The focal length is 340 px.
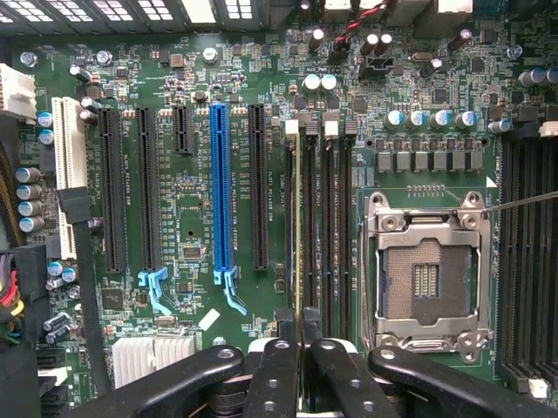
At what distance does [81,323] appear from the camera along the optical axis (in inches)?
7.92

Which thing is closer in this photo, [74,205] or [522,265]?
[74,205]

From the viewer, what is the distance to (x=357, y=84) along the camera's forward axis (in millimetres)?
193

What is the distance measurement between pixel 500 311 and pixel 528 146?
9.8cm

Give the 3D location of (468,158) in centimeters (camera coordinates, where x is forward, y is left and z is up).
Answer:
(19.2, -10.7, 3.1)

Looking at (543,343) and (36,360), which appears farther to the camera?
(543,343)

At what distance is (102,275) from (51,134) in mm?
83

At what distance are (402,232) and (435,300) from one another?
4.6cm

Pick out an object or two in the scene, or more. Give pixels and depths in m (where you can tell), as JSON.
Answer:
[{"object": "CPU socket", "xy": [429, 274], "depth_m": 0.198}, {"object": "ram", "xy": [298, 219]}]

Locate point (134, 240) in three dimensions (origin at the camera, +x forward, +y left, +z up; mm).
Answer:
(198, 83, -16)

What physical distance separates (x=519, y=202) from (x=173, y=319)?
0.647 feet

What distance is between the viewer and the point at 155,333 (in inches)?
7.93

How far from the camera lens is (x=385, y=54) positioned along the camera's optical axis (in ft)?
0.629

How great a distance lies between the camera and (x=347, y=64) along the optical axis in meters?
0.192

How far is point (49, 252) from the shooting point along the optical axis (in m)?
0.194

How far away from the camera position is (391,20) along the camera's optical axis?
18.3cm

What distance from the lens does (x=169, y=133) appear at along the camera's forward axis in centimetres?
19.4
